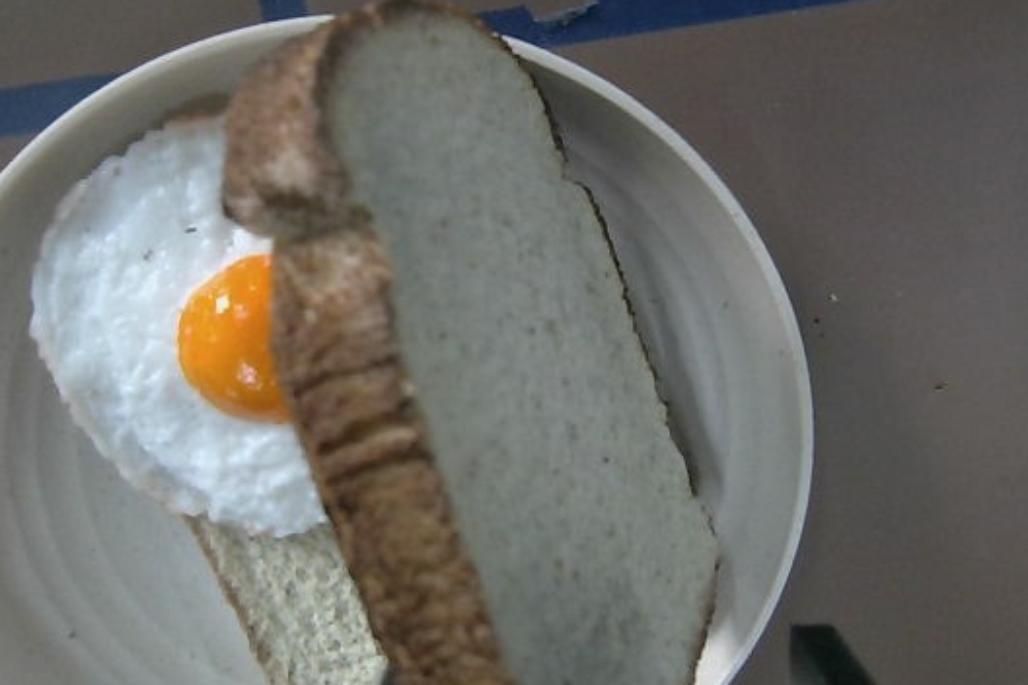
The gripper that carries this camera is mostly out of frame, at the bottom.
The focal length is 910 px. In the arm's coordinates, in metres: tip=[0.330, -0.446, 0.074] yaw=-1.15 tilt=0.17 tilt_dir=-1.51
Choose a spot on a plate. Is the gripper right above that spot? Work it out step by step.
Plate: pixel (78, 608)
Going straight down, the gripper lands at: (613, 672)
Gap right in the picture ≈ -0.112 m
Gap up in the picture ≈ -0.009 m, ignoring height (the point only appears above the landing spot because of the viewpoint)
Picture right, in the arm's axes = (cos(yaw), sin(yaw)) = (cos(-1.15), sin(-1.15)) = (0.408, -0.913)
Picture up, in the arm's axes = (-sin(yaw), cos(yaw)) = (0.913, 0.408)
Move = gap right · picture right + gap up · picture up = -0.112 · (0.408, -0.913) + (-0.009) · (0.913, 0.408) = (-0.054, 0.099) m
Target = tip + move = (0.330, -0.446) + (-0.054, 0.099) = (0.276, -0.347) m
Length of the move = √((-0.054)² + 0.099²) = 0.113 m
Lined up (within 0.02 m)? 0.113 ≥ 0.02, so no
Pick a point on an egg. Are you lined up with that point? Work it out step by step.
Egg: pixel (150, 287)
Going straight down, the gripper lands at: (613, 672)
Gap right in the picture ≈ -0.084 m
Gap up in the picture ≈ 0.067 m
Picture right, in the arm's axes = (cos(yaw), sin(yaw)) = (cos(-1.15), sin(-1.15)) = (0.408, -0.913)
Picture up, in the arm's axes = (-sin(yaw), cos(yaw)) = (0.913, 0.408)
Move = gap right · picture right + gap up · picture up = -0.084 · (0.408, -0.913) + 0.067 · (0.913, 0.408) = (0.027, 0.104) m
Target = tip + move = (0.330, -0.446) + (0.027, 0.104) = (0.357, -0.342) m
Length of the move = √(0.027² + 0.104²) = 0.107 m
Lined up (within 0.02 m)? 0.107 ≥ 0.02, so no
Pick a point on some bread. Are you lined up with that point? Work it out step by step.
Bread: pixel (524, 532)
Going straight down, the gripper lands at: (613, 672)
Gap right in the picture ≈ -0.019 m
Gap up in the picture ≈ 0.038 m
Picture right, in the arm's axes = (cos(yaw), sin(yaw)) = (cos(-1.15), sin(-1.15)) = (0.408, -0.913)
Picture up, in the arm's axes = (-sin(yaw), cos(yaw)) = (0.913, 0.408)
Move = gap right · picture right + gap up · picture up = -0.019 · (0.408, -0.913) + 0.038 · (0.913, 0.408) = (0.027, 0.033) m
Target = tip + move = (0.330, -0.446) + (0.027, 0.033) = (0.357, -0.413) m
Length of the move = √(0.027² + 0.033²) = 0.043 m
Lined up (within 0.02 m)? 0.043 ≥ 0.02, so no
